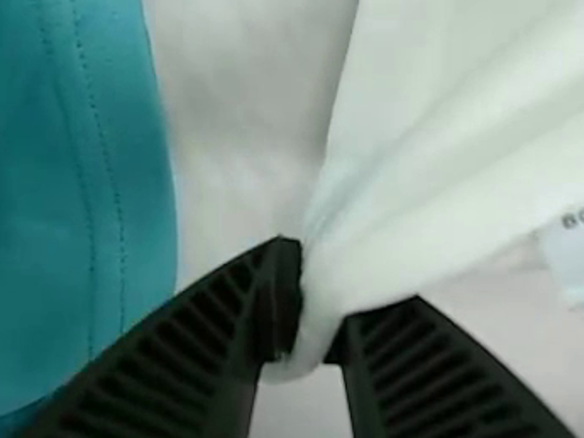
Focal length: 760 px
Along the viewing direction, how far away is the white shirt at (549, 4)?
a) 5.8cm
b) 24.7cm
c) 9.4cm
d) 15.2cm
d
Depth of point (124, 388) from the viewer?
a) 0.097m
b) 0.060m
a
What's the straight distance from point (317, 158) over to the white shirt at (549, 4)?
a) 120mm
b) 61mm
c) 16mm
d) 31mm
b
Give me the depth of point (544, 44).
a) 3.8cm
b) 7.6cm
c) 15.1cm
c
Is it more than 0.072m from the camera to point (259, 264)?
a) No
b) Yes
b
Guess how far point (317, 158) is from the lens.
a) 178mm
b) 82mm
a
